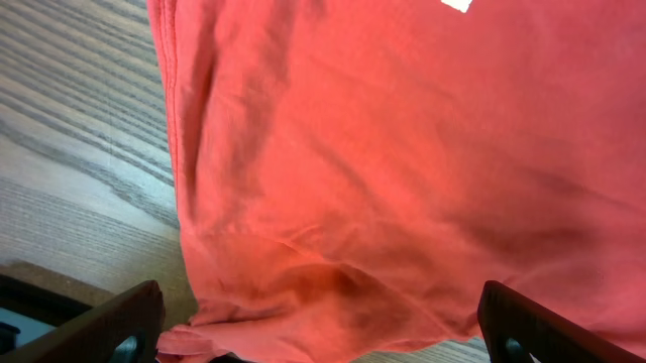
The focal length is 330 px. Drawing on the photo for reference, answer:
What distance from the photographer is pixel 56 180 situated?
0.716 ft

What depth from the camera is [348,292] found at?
8.83 inches

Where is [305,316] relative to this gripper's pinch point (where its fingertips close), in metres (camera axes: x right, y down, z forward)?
(-0.012, 0.062, 0.138)

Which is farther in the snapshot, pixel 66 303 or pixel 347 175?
pixel 66 303

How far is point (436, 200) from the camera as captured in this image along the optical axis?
0.20 meters

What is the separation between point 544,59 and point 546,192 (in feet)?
0.25

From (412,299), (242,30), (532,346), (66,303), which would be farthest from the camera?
(66,303)

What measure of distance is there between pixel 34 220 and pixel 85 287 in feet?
0.20

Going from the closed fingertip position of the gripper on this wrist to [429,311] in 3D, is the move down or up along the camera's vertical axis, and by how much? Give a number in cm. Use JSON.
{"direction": "down", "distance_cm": 5.5}

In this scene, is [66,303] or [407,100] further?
[66,303]

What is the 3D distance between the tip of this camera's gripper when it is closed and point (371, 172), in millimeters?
113

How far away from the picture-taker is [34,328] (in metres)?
0.22

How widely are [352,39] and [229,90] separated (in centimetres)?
7.5

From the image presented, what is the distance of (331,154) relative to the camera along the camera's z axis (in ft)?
0.64

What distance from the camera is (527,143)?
184 mm

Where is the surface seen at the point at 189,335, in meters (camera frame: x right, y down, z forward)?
(-0.099, 0.113, 0.240)

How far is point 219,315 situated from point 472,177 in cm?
19.9

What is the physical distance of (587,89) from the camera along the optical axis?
173 millimetres

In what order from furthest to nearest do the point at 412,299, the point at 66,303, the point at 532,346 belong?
the point at 66,303 > the point at 412,299 > the point at 532,346

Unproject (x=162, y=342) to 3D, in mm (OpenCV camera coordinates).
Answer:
(-120, 119, 241)

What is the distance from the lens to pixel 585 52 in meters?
0.17

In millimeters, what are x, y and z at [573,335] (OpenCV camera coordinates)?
(49, 30, 63)

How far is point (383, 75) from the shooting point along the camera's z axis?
0.18 m

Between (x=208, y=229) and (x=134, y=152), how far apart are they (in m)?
0.07

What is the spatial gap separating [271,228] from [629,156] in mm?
213

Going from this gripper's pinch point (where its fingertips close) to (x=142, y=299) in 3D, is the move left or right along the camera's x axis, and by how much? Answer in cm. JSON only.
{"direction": "left", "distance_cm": 4.7}

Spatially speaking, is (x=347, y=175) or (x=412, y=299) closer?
(x=347, y=175)
